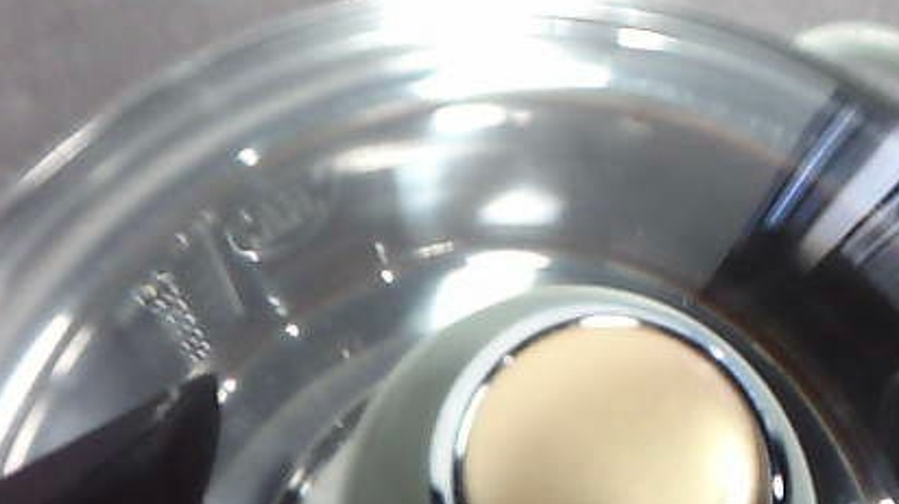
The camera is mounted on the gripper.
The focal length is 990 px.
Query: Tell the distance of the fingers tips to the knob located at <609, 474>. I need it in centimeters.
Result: 1.2 cm
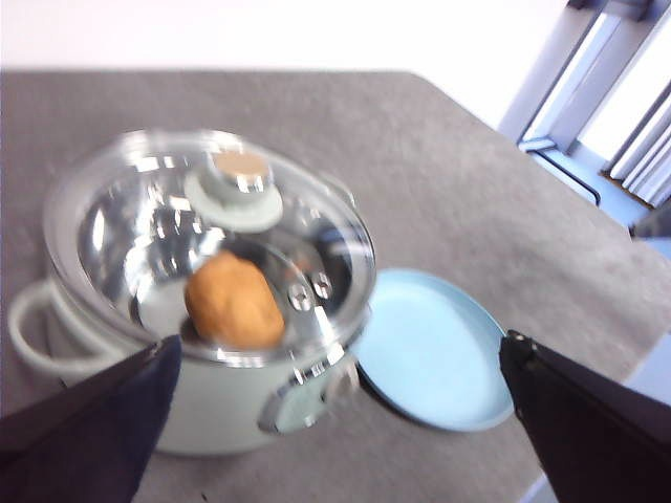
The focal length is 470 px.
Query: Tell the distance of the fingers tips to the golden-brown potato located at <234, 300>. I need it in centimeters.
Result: 24.2 cm
